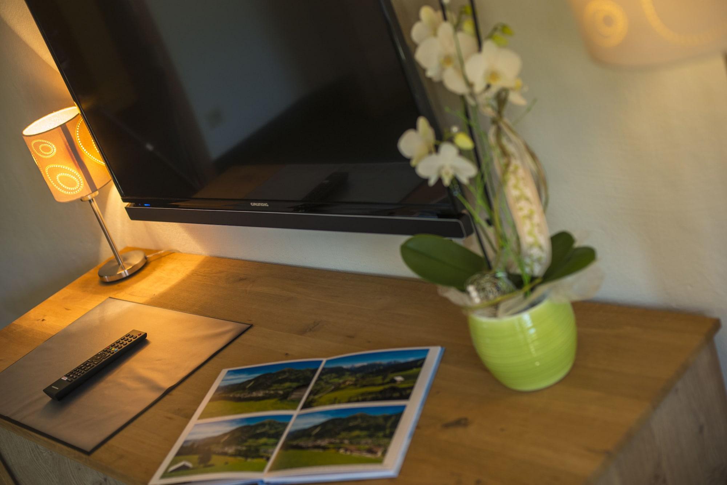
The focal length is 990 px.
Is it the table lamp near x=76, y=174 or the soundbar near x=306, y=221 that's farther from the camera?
The table lamp is farther.

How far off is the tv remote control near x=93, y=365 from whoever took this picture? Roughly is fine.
1.7 meters or so.

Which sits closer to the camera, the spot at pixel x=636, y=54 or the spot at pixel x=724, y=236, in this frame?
the spot at pixel x=636, y=54

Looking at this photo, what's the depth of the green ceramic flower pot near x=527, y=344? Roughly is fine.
1.2 meters from the camera.

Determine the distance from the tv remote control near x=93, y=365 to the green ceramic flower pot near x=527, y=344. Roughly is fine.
Around 0.8 meters, point to point.

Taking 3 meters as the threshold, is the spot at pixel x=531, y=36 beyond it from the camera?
no

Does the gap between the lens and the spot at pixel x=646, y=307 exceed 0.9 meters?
yes

